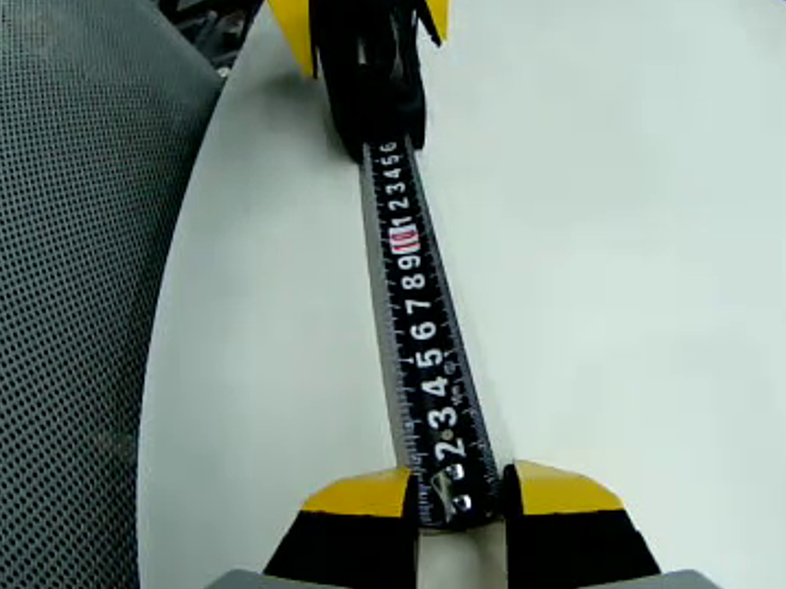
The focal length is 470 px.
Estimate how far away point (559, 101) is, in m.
0.239
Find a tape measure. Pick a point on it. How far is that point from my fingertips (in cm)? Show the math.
Where the fingertips would meet: at (462, 464), depth ~ 12.5 cm
Tape measure: at (434, 401), depth ~ 13.5 cm
Forward = object depth - fingertip depth = 13.5 - 12.5 = 1.0 cm
Right of the fingertips ~ -0.8 cm
Down from the fingertips ~ -1.6 cm
Straight-line distance = sqrt(forward**2 + right**2 + down**2) = sqrt(1.0**2 + (-0.8)**2 + (-1.6)**2) = 2.0 cm
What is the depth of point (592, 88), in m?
0.245
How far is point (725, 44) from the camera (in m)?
0.281
